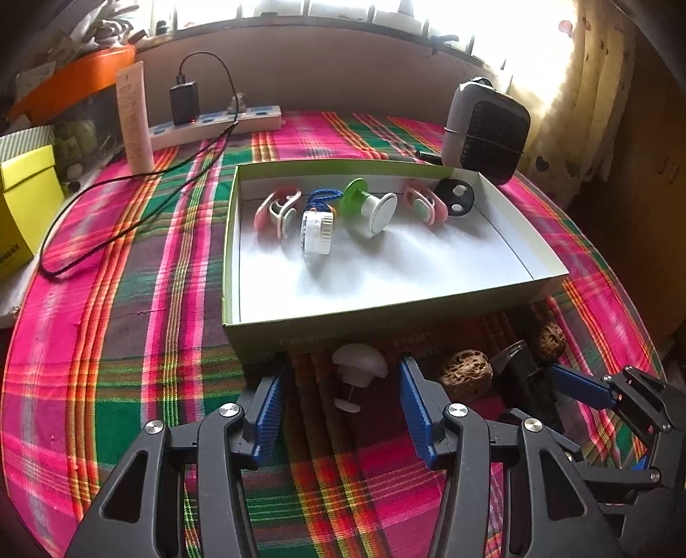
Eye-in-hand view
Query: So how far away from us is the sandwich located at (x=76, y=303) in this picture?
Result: Can't see any sandwich.
